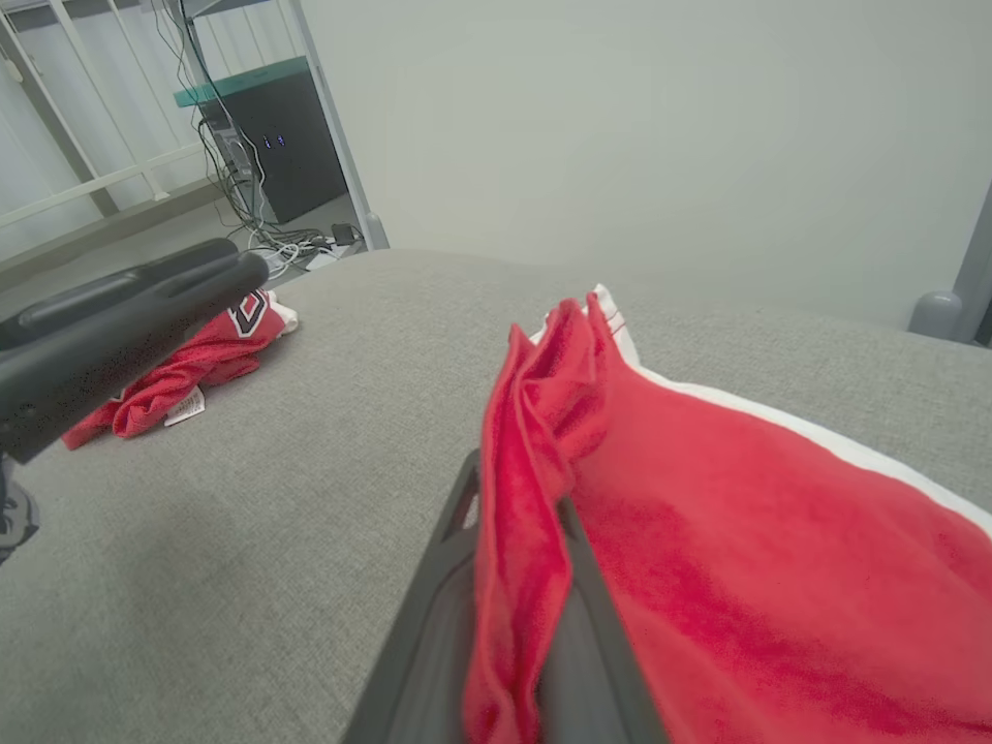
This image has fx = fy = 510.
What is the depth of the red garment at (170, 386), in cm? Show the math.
Real size ≈ 12.6 cm
Edge pixels: (110, 427), (278, 314)
Size in the image = sqrt((278 - 110)^2 + (427 - 314)^2) = 202 px
Distance from the camera = focal length * real size / size in the image = 510 * 12.6 / 202 = 31.8 cm
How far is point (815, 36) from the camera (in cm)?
44.9
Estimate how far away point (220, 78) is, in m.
1.805
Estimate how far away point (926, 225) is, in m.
0.477
